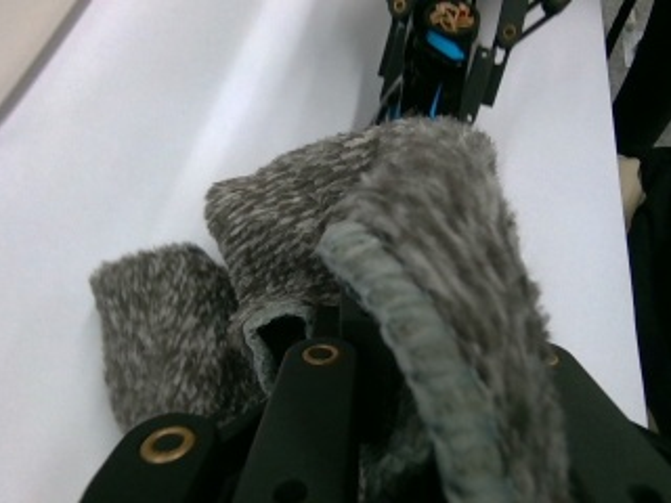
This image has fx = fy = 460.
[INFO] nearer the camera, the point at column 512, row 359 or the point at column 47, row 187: The point at column 512, row 359.
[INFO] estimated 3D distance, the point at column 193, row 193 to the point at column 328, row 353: 6 inches.
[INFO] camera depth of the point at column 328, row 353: 3 inches.
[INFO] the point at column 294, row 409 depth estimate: 3 inches.
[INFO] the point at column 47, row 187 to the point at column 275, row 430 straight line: 7 inches.
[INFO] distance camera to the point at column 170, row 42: 10 inches.
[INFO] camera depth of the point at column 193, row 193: 8 inches.
